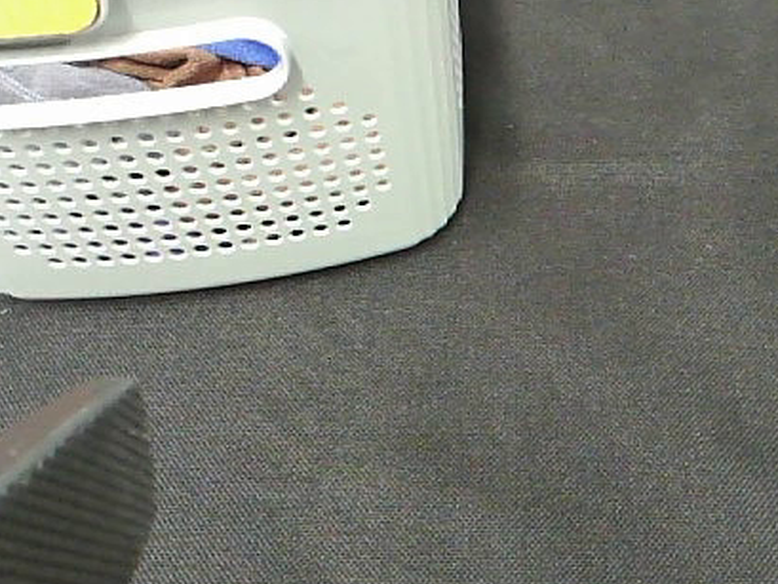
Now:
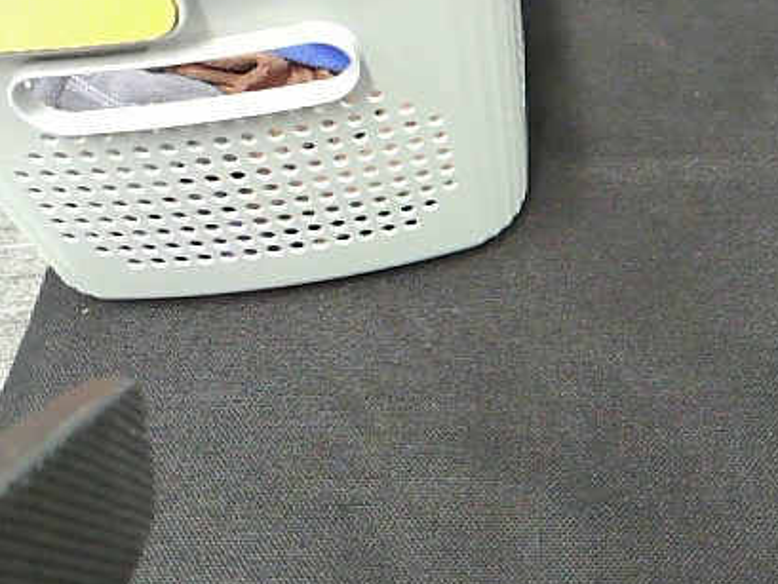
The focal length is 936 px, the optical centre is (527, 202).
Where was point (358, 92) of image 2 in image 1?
[289, 90]
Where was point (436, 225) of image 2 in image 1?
[369, 225]
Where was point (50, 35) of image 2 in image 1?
out of view
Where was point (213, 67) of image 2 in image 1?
[141, 62]
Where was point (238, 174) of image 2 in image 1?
[163, 171]
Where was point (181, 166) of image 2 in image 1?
[104, 163]
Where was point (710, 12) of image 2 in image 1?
[647, 17]
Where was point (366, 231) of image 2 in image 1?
[297, 231]
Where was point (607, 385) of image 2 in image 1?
[539, 386]
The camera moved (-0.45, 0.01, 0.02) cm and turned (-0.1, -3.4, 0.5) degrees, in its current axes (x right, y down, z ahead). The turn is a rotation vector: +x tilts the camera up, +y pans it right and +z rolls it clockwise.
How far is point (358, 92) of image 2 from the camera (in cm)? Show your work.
Match in image 1: (289, 90)
Lens distortion: small
Corrected for the turn = (289, 90) rotated by (0.1, 3.4, -0.5) degrees = (346, 92)
Shift in x = 346 - 358 = -12 px
Pixels from centre = 346 - 527 = -181 px
Depth = (focal length * move right - pixels from centre * move ahead) / shift = (936 * (-0.45) - (-181) * 0.02) / (-12) = (-421.2 - (-3.62)) / (-12) = -417.58 / (-12) = 34.8 cm
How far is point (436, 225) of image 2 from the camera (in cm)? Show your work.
Match in image 1: (369, 225)
Lens distortion: small
Corrected for the turn = (369, 225) rotated by (0.1, 3.4, -0.5) degrees = (426, 224)
Shift in x = 426 - 436 = -10 px
Pixels from centre = 426 - 527 = -101 px
Depth = (focal length * move right - pixels from centre * move ahead) / shift = (936 * (-0.45) - (-101) * 0.02) / (-10) = (-421.2 - (-2.02)) / (-10) = -419.18 / (-10) = 41.9 cm
